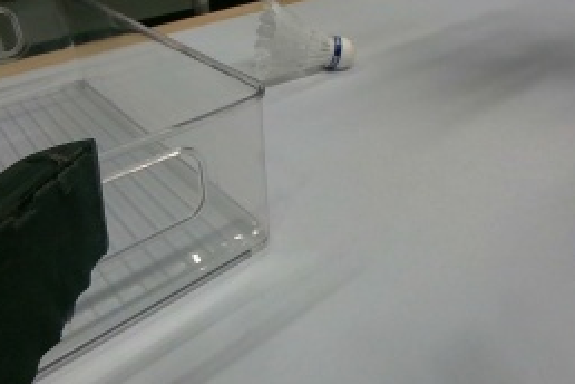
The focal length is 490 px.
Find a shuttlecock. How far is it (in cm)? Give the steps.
Position in the image: (297, 50)
Edge pixels: (257, 40), (351, 40)
Apparent size = 351 - 257 = 94 px
Physical size ~ 7.8 cm
Depth = focal length * physical size / apparent size = 490 * 7.8 / 94 = 40.7 cm
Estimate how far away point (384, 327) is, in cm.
18.8
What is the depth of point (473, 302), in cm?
19.7
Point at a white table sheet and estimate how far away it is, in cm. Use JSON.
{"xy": [415, 302], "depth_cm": 19.9}
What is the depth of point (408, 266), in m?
0.215
